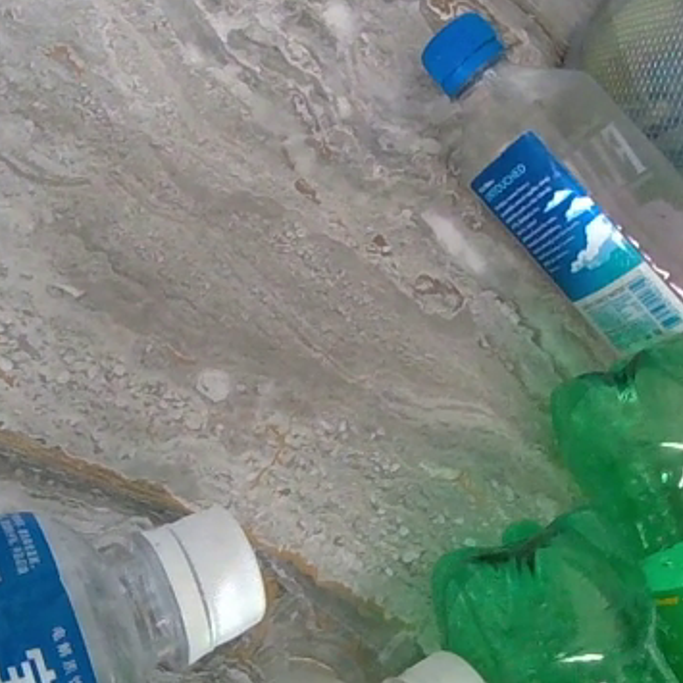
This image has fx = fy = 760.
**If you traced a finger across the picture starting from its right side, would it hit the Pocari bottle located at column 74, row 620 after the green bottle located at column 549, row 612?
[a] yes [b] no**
a

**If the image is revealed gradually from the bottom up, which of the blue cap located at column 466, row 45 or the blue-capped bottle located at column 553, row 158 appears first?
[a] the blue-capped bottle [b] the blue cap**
a

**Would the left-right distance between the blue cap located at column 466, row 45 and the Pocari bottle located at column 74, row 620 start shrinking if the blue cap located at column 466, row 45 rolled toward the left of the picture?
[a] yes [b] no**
a

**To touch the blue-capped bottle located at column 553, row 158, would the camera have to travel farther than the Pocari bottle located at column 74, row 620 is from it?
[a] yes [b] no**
a

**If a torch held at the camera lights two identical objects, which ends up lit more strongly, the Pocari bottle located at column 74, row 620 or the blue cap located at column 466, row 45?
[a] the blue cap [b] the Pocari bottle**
b

